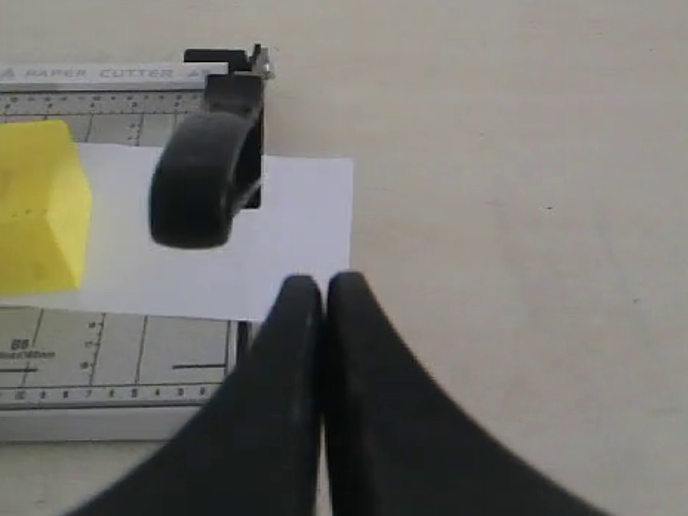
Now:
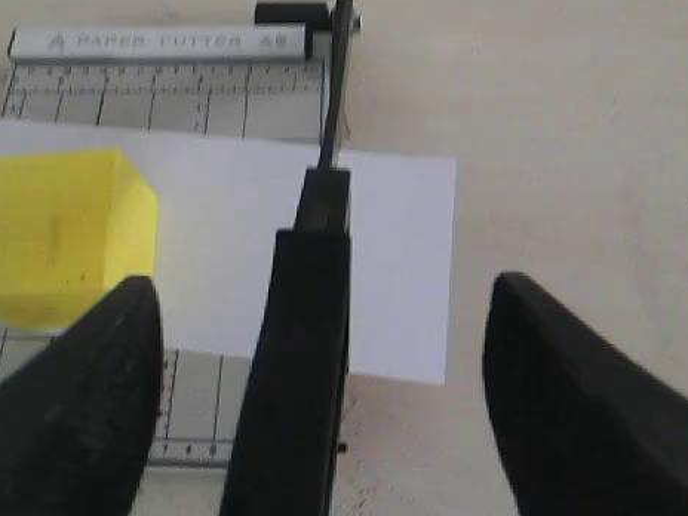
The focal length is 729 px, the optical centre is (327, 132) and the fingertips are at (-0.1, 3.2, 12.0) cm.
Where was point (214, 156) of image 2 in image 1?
[145, 161]
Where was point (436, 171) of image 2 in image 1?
[337, 167]
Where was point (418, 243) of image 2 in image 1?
[324, 219]
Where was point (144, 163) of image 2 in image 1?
[81, 167]
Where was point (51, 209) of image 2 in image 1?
[0, 164]
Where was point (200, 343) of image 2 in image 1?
[127, 308]
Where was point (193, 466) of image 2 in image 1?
[114, 407]
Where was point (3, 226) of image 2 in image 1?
out of view
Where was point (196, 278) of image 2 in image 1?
[125, 256]
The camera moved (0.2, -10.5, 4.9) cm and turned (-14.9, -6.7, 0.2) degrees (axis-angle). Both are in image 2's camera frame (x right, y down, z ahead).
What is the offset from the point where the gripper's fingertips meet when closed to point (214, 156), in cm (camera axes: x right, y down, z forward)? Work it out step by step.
In image 1: (145, 161)
Lens distortion: small
Corrected for the turn = (145, 161) rotated by (14.9, 6.7, -0.2) degrees = (230, -29)
Shift in y = -29 - 156 = -185 px
Pixels from centre = -29 - 132 = -161 px
Depth = (focal length * move down - pixels from centre * move ahead) / shift = (729 * (-10.5) - (-161) * 4.9) / (-185) = (-7654.5 - (-788.9)) / (-185) = -6865.6 / (-185) = 37.1 cm
Right of the camera = (x - centre x) * depth / focal length = (214 - 327) * 37.1 / 729 = -5.8 cm
Down from the camera = (y - centre y) * depth / focal length = (156 - 132) * 37.1 / 729 = 1.2 cm
From the fingertips = (right, down, depth) - fingertips = (-5.8, 1.2, 37.1) - (-0.1, 3.2, 12.0) = (-5.7, -2.0, 25.1) cm
Would the fingertips close on that exact spot? no
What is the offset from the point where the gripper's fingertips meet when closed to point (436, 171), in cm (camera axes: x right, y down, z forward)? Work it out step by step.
In image 1: (337, 167)
Lens distortion: small
Corrected for the turn = (337, 167) rotated by (14.9, 6.7, -0.2) degrees = (424, -26)
Shift in y = -26 - 171 = -197 px
Pixels from centre = -26 - 132 = -158 px
Depth = (focal length * move down - pixels from centre * move ahead) / shift = (729 * (-10.5) - (-158) * 4.9) / (-197) = (-7654.5 - (-774.2)) / (-197) = -6880.3 / (-197) = 34.9 cm
Right of the camera = (x - centre x) * depth / focal length = (436 - 327) * 34.9 / 729 = 5.2 cm
Down from the camera = (y - centre y) * depth / focal length = (171 - 132) * 34.9 / 729 = 1.9 cm
From the fingertips = (right, down, depth) - fingertips = (5.2, 1.9, 34.9) - (-0.1, 3.2, 12.0) = (5.3, -1.3, 22.9) cm
Would the fingertips close on that exact spot? no
